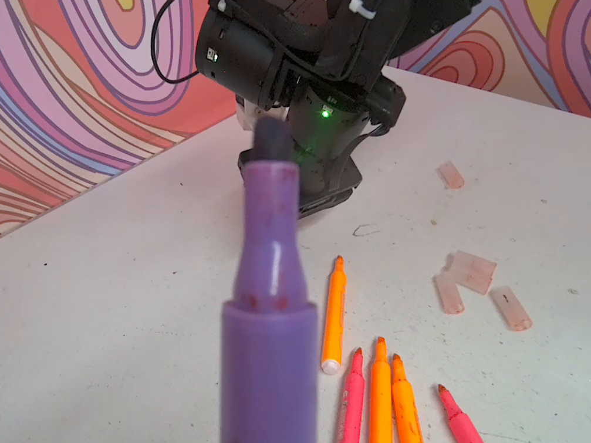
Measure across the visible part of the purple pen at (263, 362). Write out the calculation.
True span ~ 1.4 cm
Edge pixels: (221, 362), (315, 363)
Span in pixels = sqrt((315 - 221)**2 + (363 - 362)**2) = 94 px
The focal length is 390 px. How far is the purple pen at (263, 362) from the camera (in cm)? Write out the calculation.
Distance = focal length * true span / span in pixels = 390 * 1.4 / 94 = 5.8 cm
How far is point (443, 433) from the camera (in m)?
0.284
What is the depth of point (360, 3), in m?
0.211
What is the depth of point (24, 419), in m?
0.326
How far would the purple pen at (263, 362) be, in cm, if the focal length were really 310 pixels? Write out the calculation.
Distance = focal length * true span / span in pixels = 310 * 1.4 / 94 = 4.6 cm
